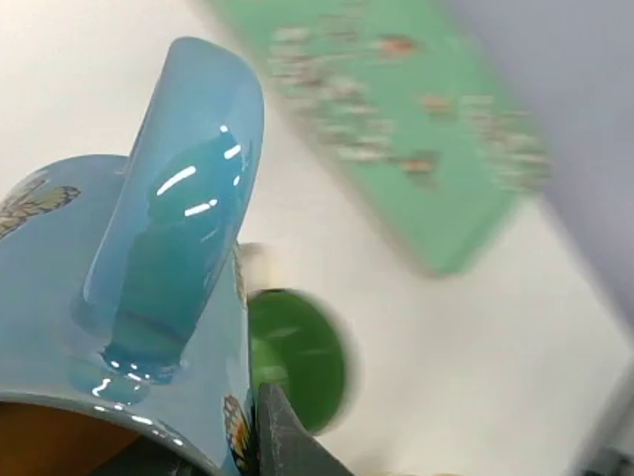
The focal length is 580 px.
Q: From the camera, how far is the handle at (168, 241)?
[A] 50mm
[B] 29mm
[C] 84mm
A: C
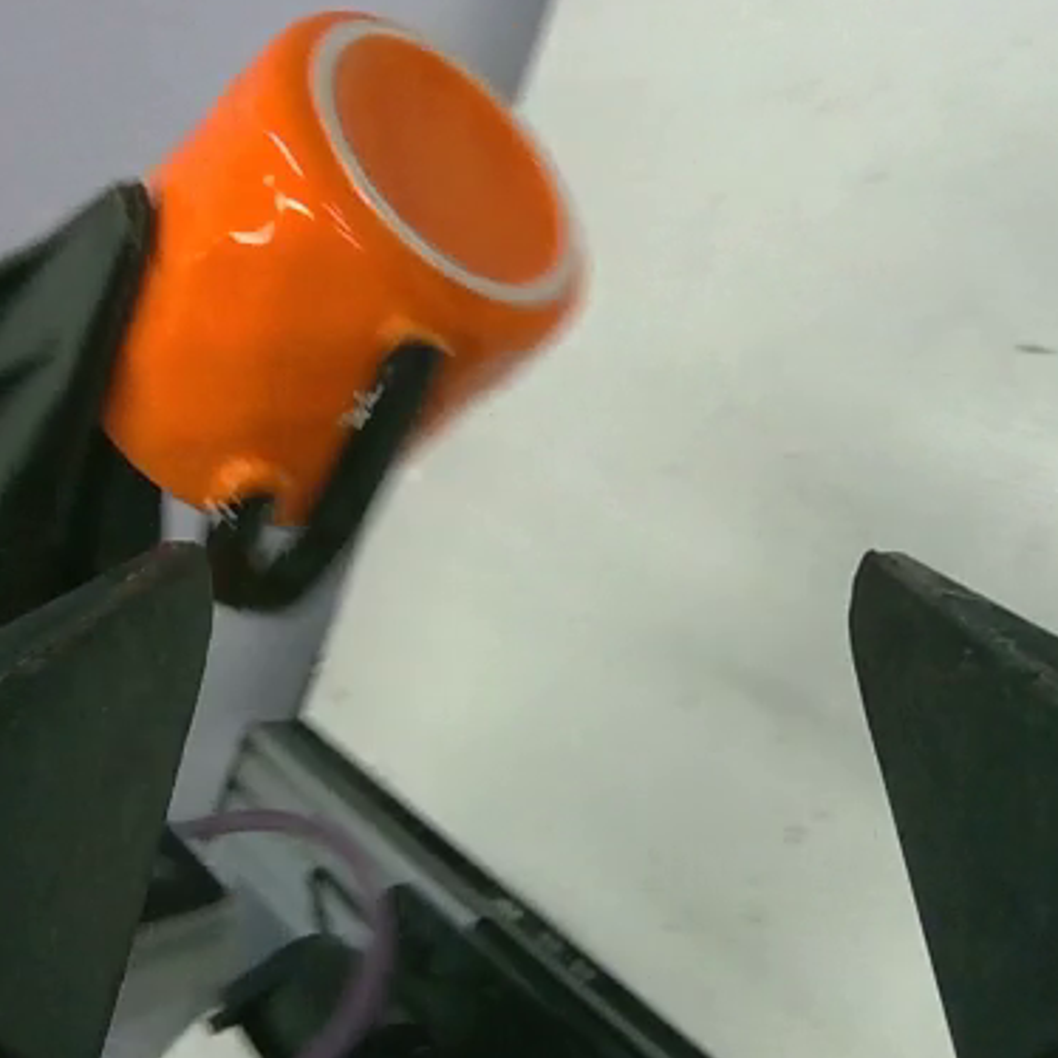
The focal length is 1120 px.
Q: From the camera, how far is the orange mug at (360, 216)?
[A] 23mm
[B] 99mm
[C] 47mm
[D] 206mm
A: D
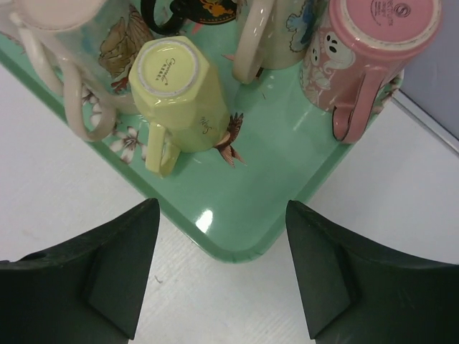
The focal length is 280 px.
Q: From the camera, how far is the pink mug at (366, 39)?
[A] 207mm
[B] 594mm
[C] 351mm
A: A
